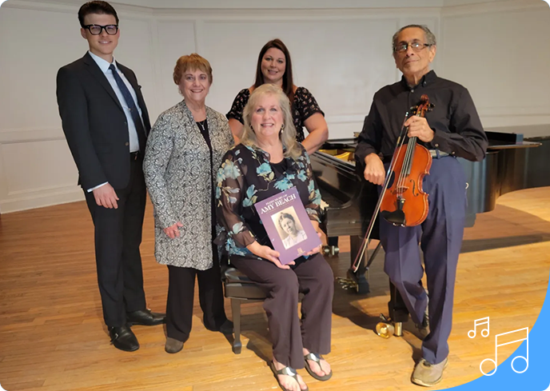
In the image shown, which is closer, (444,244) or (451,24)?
(444,244)

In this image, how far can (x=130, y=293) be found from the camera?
114 inches

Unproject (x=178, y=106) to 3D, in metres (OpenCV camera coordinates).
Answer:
(-0.53, -0.49, 2.40)

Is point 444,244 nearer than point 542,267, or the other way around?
point 444,244

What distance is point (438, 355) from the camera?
7.31 ft

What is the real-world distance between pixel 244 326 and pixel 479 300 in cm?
166

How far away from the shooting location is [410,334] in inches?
106

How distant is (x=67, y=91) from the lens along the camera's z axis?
2.29 m

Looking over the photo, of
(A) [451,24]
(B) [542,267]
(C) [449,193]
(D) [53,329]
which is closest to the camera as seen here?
(C) [449,193]

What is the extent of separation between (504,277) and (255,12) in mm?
6033

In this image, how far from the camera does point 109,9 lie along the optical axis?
234cm

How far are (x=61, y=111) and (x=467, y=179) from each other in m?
2.45

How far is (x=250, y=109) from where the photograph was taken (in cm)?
230

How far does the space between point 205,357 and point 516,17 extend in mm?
7898

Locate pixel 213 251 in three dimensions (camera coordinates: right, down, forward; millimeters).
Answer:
(-361, 326, 2557)

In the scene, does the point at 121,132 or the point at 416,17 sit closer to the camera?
the point at 121,132

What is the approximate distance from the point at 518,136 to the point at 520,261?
50.2 inches

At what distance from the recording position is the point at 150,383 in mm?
2309

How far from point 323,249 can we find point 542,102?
608 centimetres

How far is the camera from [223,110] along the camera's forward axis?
7.96 meters

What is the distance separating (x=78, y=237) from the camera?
197 inches

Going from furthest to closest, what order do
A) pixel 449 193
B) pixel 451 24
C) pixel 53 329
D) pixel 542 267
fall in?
pixel 451 24 → pixel 542 267 → pixel 53 329 → pixel 449 193

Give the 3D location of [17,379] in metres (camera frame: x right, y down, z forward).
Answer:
(-1.40, 1.00, 2.39)
